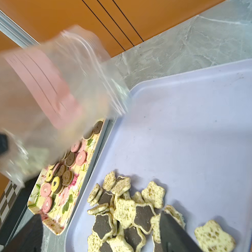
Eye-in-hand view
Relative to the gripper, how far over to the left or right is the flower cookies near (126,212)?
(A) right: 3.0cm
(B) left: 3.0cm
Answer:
A
